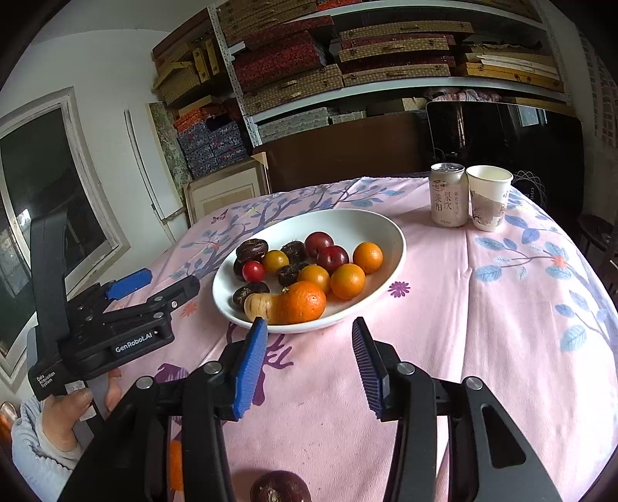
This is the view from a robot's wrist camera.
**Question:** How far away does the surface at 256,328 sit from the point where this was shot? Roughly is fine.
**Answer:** 11 centimetres

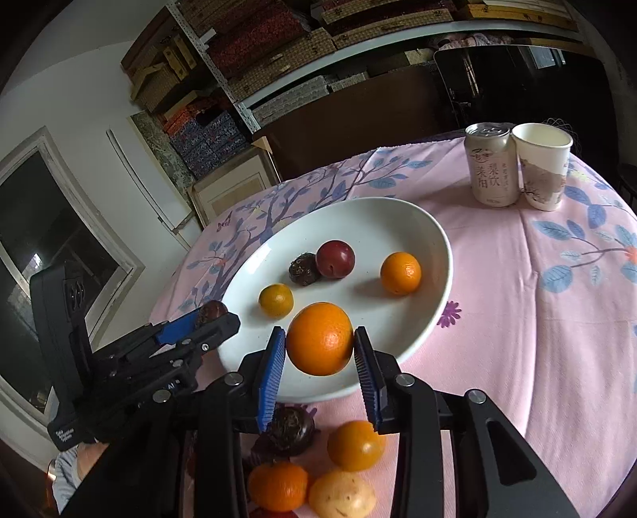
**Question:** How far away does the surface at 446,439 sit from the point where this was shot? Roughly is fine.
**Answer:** 11 centimetres

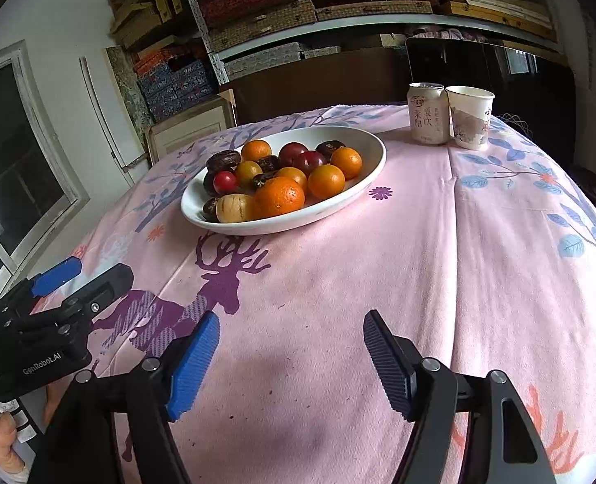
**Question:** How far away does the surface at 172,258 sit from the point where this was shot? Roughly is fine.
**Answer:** 26 centimetres

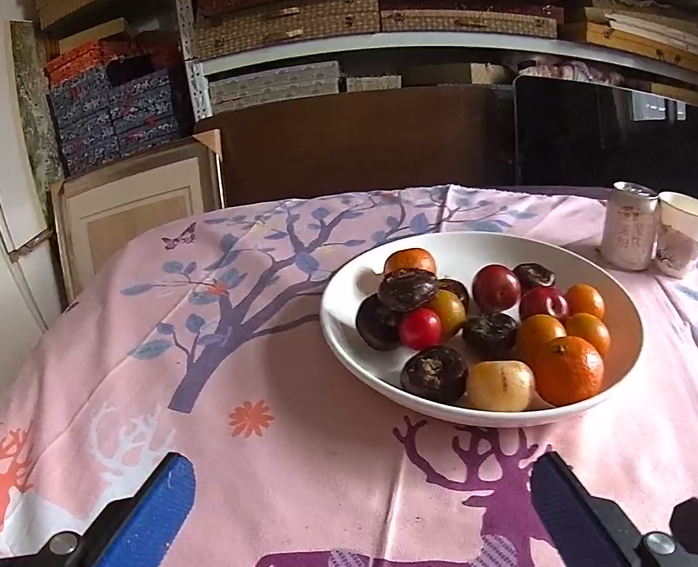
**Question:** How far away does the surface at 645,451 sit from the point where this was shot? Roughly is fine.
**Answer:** 20 centimetres

